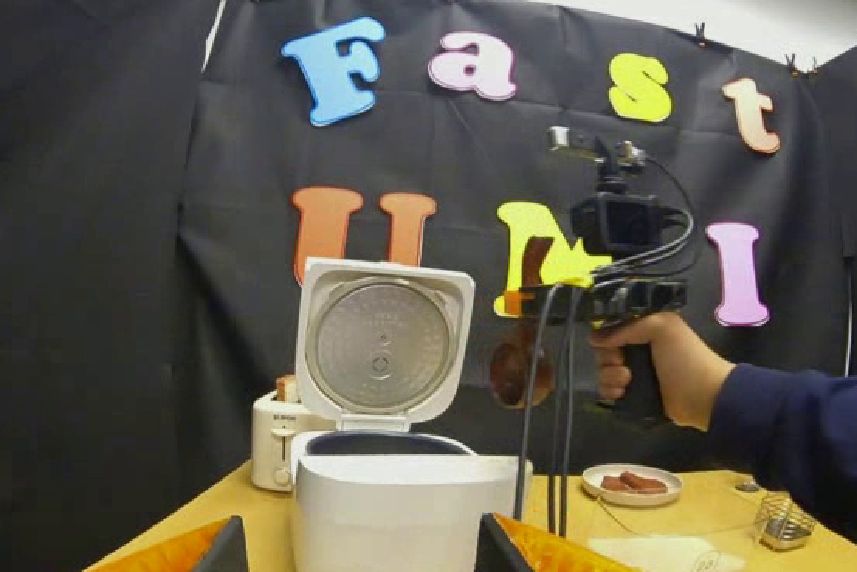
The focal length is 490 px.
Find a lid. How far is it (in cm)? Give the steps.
Location: (380, 326)
Endpoints: (296, 339), (465, 352)
Span in pixels = sqrt((465 - 296)^2 + (352 - 339)^2) = 169 px
Real span: about 23.1 cm
Distance from the camera = focal length * real span / span in pixels = 490 * 23.1 / 169 = 67.0 cm
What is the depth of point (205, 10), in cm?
97.6
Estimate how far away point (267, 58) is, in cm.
109.3
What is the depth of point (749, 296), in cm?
100.9
